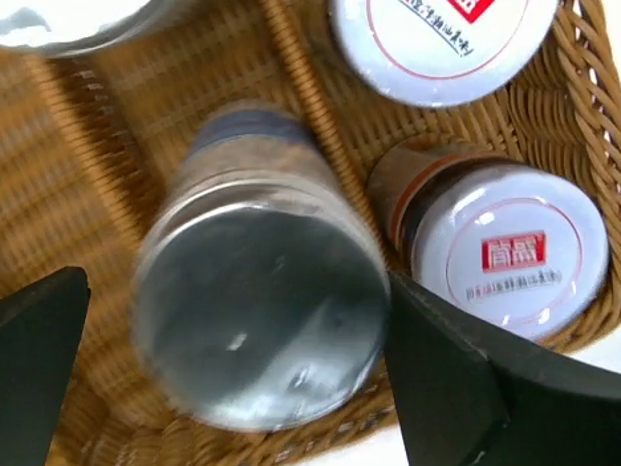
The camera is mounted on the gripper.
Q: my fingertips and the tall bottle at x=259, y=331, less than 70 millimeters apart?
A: Yes
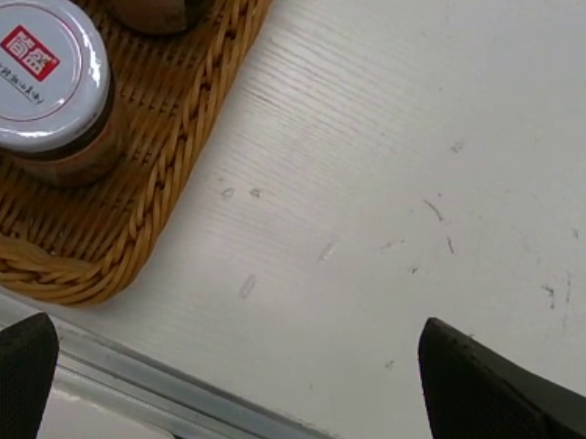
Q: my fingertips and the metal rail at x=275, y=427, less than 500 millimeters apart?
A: Yes
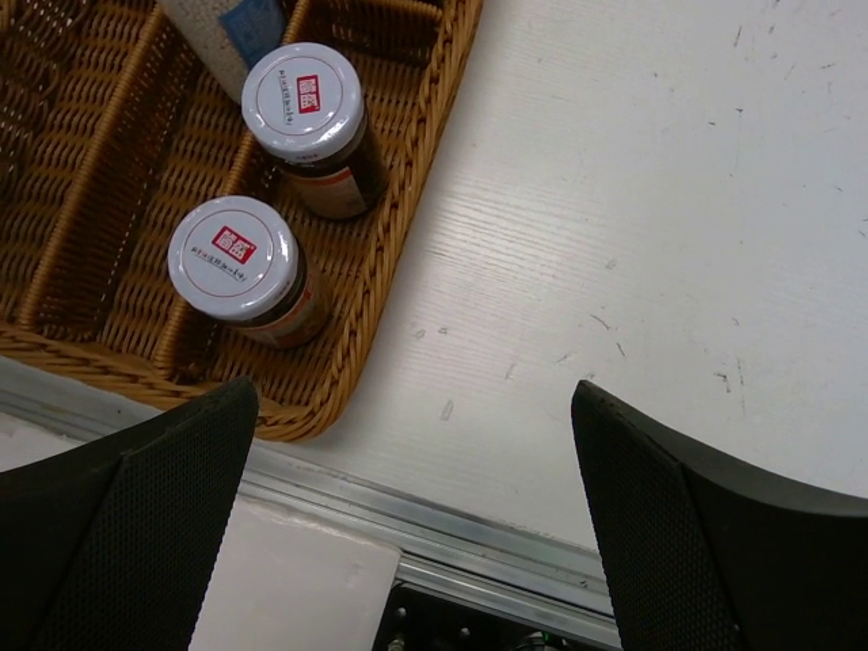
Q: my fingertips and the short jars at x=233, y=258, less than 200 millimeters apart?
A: Yes
